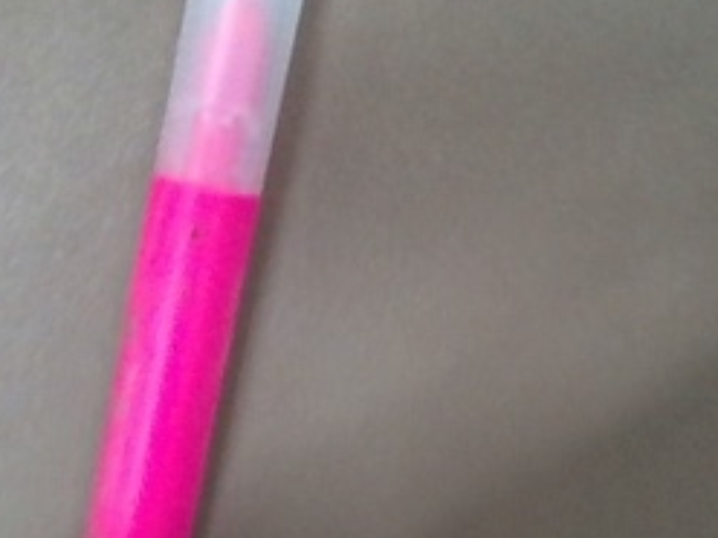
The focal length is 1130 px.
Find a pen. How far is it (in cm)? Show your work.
Location: (172, 412)
Edges: (119, 355), (227, 376)
Size in the image = √((227 − 119)² + (376 − 355)²) = 110 px
Physical size ≈ 1.6 cm
Depth = focal length × physical size ÷ size in the image = 1130 × 1.6 ÷ 110 = 16.4 cm
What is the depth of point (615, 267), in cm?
15.9
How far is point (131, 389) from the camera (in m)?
0.160
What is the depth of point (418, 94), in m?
0.157
